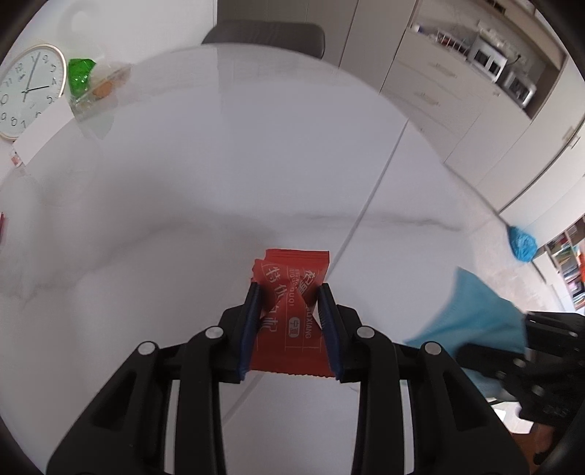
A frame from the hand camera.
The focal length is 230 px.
Give me the range from the camera to the red snack wrapper at pixel [293, 267]. In centimeters, please.
Answer:
12.8 centimetres.
Give me the range from the camera to the white marble table at pixel [176, 190]. In centimeters, please.
Answer:
24.5 centimetres.
Give me the range from the camera to the mask at pixel [472, 314]. In centimeters, please.
Answer:
22.1 centimetres.
